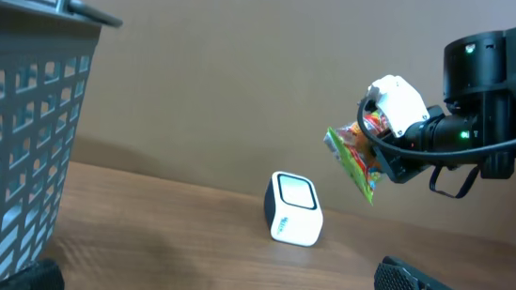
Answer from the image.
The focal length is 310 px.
the colourful candy bag located at x=346, y=141 horizontal side vs hand - Right.
the colourful candy bag located at x=346, y=141 axial distance ahead of gripper - 34.4 cm.
